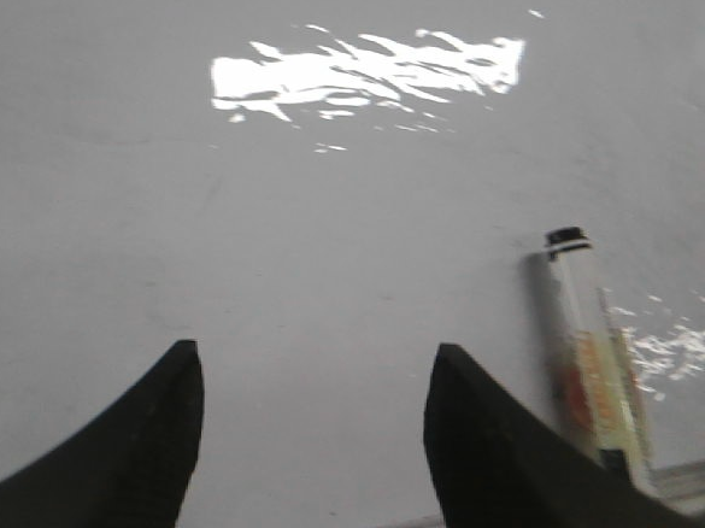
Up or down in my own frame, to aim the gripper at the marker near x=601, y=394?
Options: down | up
down

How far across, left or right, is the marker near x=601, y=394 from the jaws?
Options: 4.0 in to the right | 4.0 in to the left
4.0 in to the right

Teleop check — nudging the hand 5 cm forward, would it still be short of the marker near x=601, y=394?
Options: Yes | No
Yes

